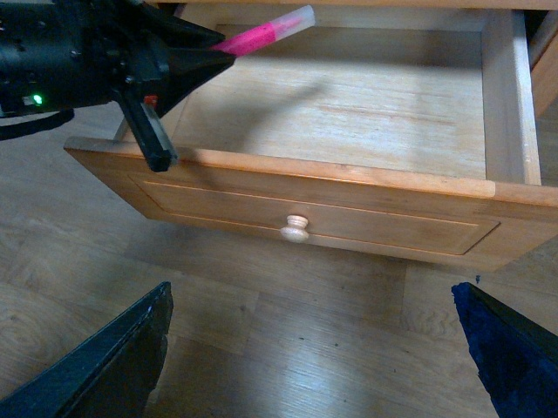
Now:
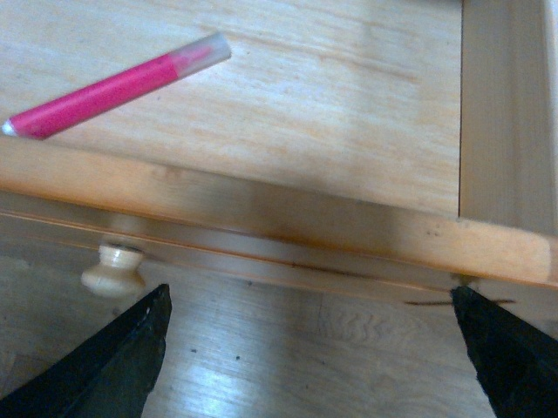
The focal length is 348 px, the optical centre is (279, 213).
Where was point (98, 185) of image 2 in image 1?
[318, 171]
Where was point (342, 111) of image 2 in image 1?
[406, 146]
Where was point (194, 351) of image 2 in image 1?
[302, 339]
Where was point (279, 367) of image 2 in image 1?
[370, 353]
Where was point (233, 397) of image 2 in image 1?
[334, 376]
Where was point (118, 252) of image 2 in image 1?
[298, 218]
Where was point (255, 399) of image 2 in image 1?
[352, 378]
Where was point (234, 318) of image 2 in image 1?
[332, 314]
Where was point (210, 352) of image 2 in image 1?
[314, 340]
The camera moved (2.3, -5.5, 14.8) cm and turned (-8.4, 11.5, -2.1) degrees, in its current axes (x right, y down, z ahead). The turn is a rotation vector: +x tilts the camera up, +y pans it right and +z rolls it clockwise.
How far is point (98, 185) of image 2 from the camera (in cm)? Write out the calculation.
In image 1: (318, 171)
Lens distortion: small
With the camera's turn undone = (318, 171) rotated by (8.4, -11.5, 2.1) degrees = (250, 118)
Parallax in x = 250 - 98 = 152 px
Pixels from centre = 250 - 279 = -29 px
Depth = (focal length × move right - pixels from centre × move ahead) / parallax = (348 × 2.3 - (-29) × 14.8) / 152 = (800.4 - (-429.2)) / 152 = 1229.6 / 152 = 8.1 cm
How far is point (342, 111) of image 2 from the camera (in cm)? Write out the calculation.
In image 1: (406, 146)
Lens distortion: small
With the camera's turn undone = (406, 146) rotated by (8.4, -11.5, 2.1) degrees = (338, 100)
Parallax in y = 100 - 111 = -11 px
Pixels from centre = 100 - 213 = -113 px
Depth = (focal length × move down - pixels from centre × move ahead) / parallax = (348 × (-5.5) - (-113) × 14.8) / (-11) = (-1914 - (-1672.4)) / (-11) = -241.6 / (-11) = 22.0 cm
